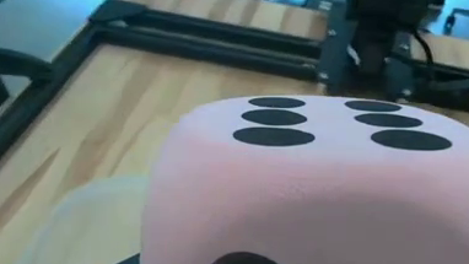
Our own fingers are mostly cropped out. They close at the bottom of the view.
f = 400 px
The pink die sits 0.041 m from the gripper's fingertips.
